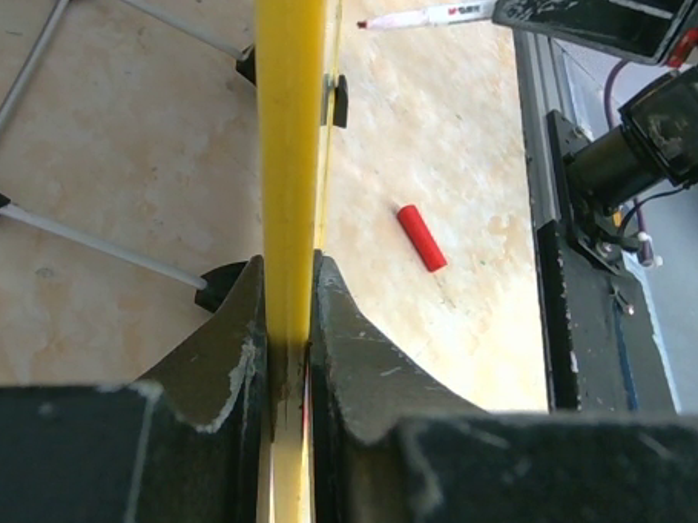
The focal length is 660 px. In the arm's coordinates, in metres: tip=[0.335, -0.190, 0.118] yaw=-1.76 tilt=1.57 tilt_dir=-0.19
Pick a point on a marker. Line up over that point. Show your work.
Marker: at (479, 9)
Spot straight below the gripper: (105, 426)
Error right in the picture ≈ 0.103 m
Error up in the picture ≈ 0.181 m
Picture right, in the arm's axes = (cos(yaw), sin(yaw)) = (cos(-1.76), sin(-1.76)) = (-0.188, -0.982)
Picture up, in the arm's axes = (-sin(yaw), cos(yaw)) = (0.982, -0.188)
Move = error right × picture right + error up × picture up = 0.103 × (-0.188, -0.982) + 0.181 × (0.982, -0.188) = (0.158, -0.135) m
Target = tip + move = (0.335, -0.190) + (0.158, -0.135) = (0.493, -0.325) m
Distance to move = √(0.158² + (-0.135)²) = 0.208 m
Already lined up (within 0.02 m)? 0.208 ≥ 0.02, so no
